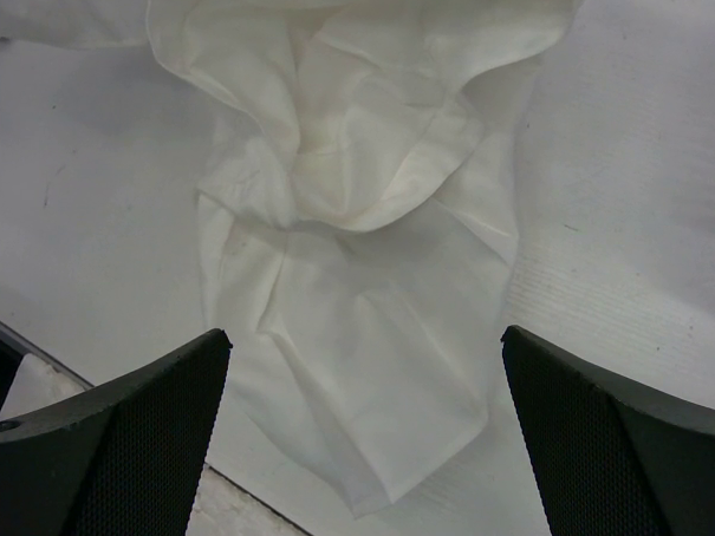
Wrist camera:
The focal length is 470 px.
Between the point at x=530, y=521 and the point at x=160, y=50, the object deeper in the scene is the point at x=530, y=521.
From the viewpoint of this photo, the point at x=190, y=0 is 24.9 cm away.
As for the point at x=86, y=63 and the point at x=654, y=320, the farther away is the point at x=86, y=63.
